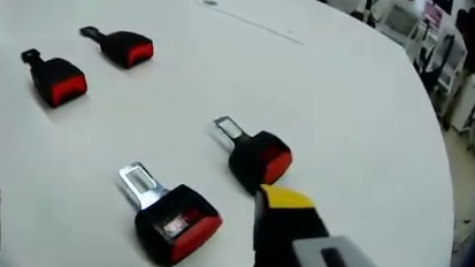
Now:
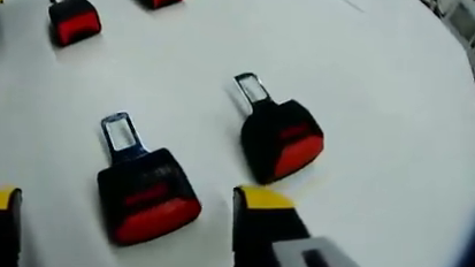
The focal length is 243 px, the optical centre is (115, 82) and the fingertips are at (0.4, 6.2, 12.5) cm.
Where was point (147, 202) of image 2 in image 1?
[186, 224]
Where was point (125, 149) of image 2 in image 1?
[148, 191]
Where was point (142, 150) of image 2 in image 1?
[163, 189]
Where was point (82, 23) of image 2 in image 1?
[70, 85]
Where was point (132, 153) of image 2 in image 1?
[157, 193]
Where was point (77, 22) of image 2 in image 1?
[67, 85]
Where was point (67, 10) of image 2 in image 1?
[53, 74]
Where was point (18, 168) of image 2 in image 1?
[50, 224]
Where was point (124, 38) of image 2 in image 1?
[108, 96]
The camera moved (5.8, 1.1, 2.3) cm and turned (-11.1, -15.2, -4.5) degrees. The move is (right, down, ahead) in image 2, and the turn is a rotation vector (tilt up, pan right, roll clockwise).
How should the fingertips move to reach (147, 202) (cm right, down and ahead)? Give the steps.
Match in image 1: (186, 224)
Lens distortion: too large to triangulate
Depth by eye ≈ 10.6 cm
Right of the camera ≈ 1.5 cm
Down from the camera ≈ 5.7 cm
Offset = (right, down, depth) − fingertips = (1.5, 5.7, 10.6) − (0.4, 6.2, 12.5) = (1.1, -0.5, -1.9) cm
Would closing now pinch that exact spot? yes
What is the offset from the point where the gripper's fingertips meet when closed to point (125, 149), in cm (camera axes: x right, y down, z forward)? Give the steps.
Match in image 1: (148, 191)
Lens distortion: small
Without the rotation = (148, 191) rotated by (11.1, 15.2, 4.5) degrees = (206, 148)
Parallax in x = 206 − 125 = 81 px
Pixels from centre = 206 − 115 = 91 px
Depth = (focal length × move right − pixels from centre × move ahead) ÷ parallax = (243 × 5.8 − 91 × 2.3) ÷ 81 = (1409.4 − 209.3) ÷ 81 = 1200.1 ÷ 81 = 14.8 cm
Right of the camera = (x − centre x) × depth ÷ focal length = (125 − 115) × 14.8 ÷ 243 = 0.6 cm
Down from the camera = (y − centre y) × depth ÷ focal length = (149 − 82) × 14.8 ÷ 243 = 4.1 cm
Offset = (right, down, depth) − fingertips = (0.6, 4.1, 14.8) − (0.4, 6.2, 12.5) = (0.2, -2.1, 2.3) cm
Would closing now pinch that exact spot? no
